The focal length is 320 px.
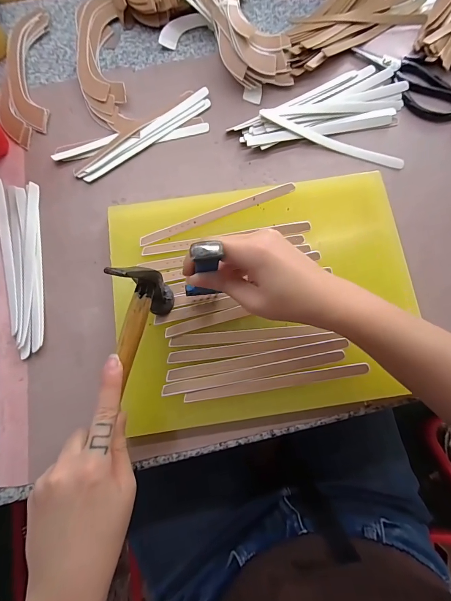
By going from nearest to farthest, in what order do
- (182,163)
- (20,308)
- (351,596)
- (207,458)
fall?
(351,596)
(20,308)
(182,163)
(207,458)

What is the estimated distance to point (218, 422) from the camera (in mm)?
358

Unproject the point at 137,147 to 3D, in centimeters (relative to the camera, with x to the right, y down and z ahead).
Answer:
(-11.9, -20.6, 43.1)

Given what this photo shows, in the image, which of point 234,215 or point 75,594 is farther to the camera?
point 234,215

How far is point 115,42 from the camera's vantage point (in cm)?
47.6

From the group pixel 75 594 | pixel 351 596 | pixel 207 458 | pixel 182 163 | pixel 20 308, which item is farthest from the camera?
pixel 207 458

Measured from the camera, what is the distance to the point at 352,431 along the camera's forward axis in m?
0.54

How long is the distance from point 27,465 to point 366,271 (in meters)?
0.44

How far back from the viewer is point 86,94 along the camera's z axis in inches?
17.40

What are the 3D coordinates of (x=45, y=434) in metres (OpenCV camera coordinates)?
(-0.198, 0.147, 0.353)

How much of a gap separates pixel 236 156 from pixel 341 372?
0.31 metres

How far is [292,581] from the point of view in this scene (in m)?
0.34

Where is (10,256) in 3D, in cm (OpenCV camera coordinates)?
(-26.7, -5.4, 39.8)

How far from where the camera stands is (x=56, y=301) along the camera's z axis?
1.266ft

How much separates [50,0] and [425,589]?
0.91 metres

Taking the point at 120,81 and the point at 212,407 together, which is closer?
the point at 212,407

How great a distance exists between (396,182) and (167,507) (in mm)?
593

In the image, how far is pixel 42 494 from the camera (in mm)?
240

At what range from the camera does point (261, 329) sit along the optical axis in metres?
0.35

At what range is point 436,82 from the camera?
447 mm

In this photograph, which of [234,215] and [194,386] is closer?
[194,386]

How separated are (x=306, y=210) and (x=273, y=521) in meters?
0.41

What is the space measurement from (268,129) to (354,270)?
8.53 inches
